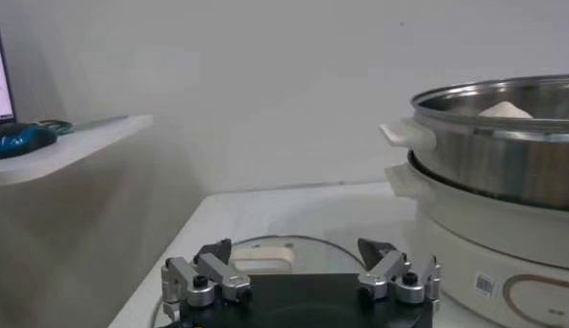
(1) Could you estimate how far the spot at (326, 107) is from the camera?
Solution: 68.8cm
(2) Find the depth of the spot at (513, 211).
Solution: 27.5cm
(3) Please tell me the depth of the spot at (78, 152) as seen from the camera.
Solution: 40.6cm
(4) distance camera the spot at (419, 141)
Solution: 33.6cm
